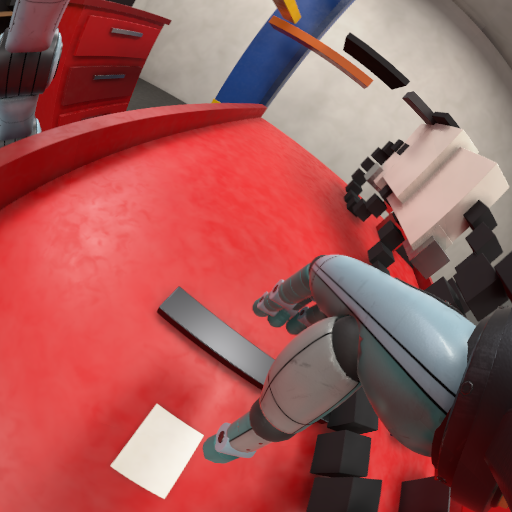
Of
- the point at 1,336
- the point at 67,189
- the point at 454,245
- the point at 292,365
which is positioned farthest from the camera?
the point at 454,245

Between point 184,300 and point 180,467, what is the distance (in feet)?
0.733

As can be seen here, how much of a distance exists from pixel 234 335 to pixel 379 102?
3.719m

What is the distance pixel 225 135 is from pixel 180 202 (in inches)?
20.80

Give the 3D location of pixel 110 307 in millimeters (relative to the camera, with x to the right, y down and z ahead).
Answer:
(-190, 67, 273)

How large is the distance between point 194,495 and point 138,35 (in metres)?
2.135

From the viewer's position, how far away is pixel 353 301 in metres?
0.087

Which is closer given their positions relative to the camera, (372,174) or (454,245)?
(372,174)

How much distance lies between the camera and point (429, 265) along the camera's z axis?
1.903 ft

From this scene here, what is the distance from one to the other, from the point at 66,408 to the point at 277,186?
0.802m

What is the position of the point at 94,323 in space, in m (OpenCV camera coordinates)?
(-0.201, 0.084, 0.247)

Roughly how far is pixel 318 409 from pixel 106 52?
6.363ft

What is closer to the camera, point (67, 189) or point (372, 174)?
point (67, 189)

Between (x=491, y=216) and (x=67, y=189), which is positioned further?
(x=491, y=216)

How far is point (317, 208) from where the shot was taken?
2.916 ft

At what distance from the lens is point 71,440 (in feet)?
0.483

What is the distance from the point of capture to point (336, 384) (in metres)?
0.076

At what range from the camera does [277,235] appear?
1.981 ft

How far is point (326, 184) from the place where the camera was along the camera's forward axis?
3.942ft

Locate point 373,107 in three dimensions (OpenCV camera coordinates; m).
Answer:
(1.676, -2.118, 2.726)

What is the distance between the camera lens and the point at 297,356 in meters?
0.085

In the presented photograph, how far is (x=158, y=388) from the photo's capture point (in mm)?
246

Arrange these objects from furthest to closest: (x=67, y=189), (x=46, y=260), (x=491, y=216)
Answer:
1. (x=491, y=216)
2. (x=67, y=189)
3. (x=46, y=260)
